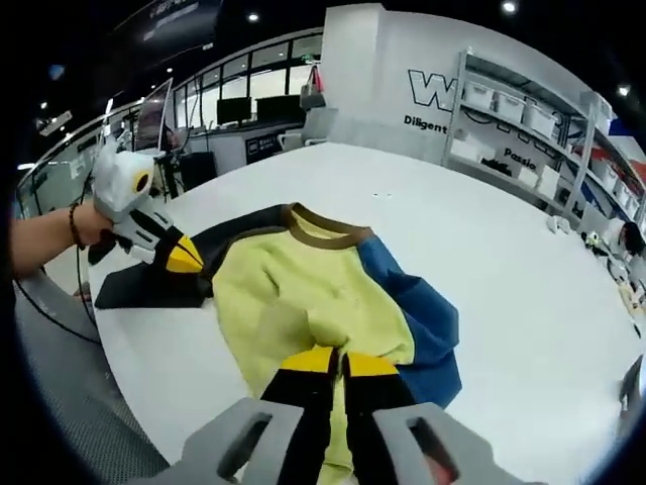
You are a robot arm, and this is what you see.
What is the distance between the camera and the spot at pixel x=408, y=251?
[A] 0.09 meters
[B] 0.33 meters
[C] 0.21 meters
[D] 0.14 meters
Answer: B
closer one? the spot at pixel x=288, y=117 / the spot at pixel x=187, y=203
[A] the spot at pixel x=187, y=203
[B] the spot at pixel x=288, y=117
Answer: A
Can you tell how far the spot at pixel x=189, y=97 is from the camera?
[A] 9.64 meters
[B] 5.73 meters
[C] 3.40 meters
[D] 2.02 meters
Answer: C
